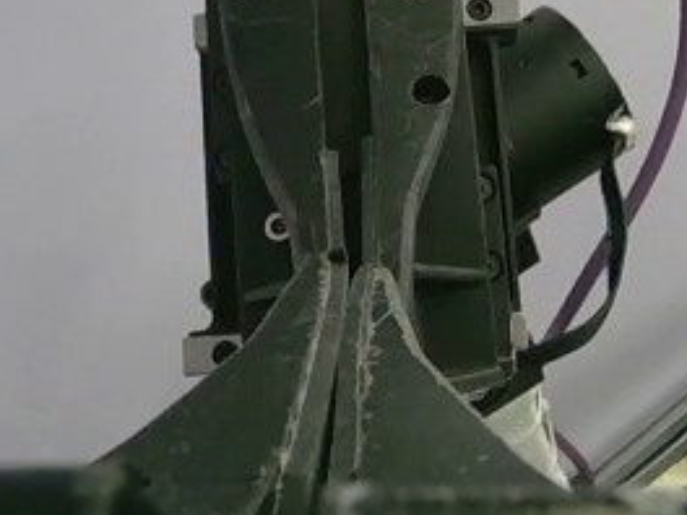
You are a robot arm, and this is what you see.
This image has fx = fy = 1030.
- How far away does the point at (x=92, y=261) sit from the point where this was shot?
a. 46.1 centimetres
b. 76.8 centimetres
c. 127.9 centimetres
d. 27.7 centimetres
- b
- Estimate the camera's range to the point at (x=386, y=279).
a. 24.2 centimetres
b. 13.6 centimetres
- b
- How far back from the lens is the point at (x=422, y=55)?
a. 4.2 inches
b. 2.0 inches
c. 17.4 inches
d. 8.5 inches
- d
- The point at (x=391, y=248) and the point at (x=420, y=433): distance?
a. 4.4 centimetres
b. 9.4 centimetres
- b
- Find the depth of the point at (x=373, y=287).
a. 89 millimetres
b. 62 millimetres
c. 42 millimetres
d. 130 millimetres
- d
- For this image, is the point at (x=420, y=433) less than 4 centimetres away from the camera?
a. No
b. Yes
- a
